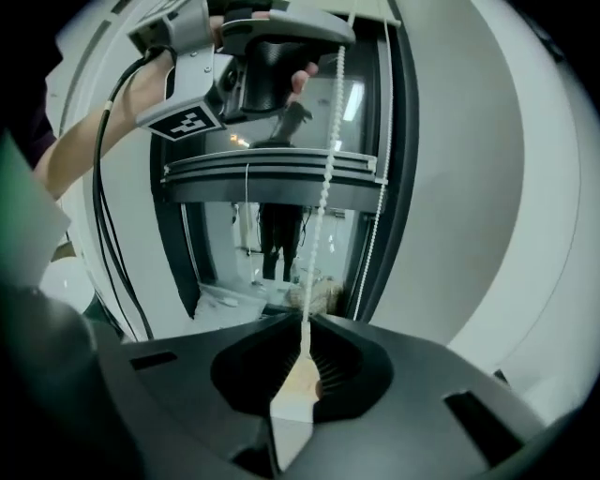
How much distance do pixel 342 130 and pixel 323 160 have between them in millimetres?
96

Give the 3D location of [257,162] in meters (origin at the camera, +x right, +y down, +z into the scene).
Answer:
(-0.109, -0.190, 0.317)

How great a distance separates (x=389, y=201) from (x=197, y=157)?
1.776 ft

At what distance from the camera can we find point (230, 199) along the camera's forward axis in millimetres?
368

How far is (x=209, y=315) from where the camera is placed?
58.0cm

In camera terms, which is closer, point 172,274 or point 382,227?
point 382,227

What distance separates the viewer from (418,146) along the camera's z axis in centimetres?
22.7

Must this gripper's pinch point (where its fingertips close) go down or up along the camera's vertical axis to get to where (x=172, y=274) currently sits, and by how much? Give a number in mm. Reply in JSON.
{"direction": "down", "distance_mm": 93}

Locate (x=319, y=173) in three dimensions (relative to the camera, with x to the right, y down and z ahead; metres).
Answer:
(0.041, -0.154, 0.314)

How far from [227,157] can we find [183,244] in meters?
0.443

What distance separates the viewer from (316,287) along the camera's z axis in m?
0.731

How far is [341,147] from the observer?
30.3 centimetres

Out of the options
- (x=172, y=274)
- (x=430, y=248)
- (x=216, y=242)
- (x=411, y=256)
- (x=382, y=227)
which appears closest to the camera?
(x=430, y=248)

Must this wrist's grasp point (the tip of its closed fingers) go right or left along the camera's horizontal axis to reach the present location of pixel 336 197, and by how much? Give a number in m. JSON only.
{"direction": "right", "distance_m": 0.093}

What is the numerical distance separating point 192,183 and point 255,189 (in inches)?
8.62

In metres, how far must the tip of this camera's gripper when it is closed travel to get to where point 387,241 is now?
0.315

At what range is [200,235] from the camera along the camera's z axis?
0.591m

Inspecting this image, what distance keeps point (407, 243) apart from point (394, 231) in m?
0.043

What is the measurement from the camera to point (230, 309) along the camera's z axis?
60.0cm

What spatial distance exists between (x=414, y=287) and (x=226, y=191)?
1.715 feet

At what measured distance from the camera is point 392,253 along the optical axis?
0.326m

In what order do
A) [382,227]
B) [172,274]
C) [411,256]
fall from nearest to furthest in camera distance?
1. [411,256]
2. [382,227]
3. [172,274]

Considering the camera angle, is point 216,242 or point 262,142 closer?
point 262,142

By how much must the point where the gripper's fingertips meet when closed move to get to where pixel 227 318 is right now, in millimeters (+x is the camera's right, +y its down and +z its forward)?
(-346, 322, 472)

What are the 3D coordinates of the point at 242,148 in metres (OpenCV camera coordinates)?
(-0.156, -0.240, 0.320)

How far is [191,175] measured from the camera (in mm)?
338

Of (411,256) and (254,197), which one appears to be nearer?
(411,256)
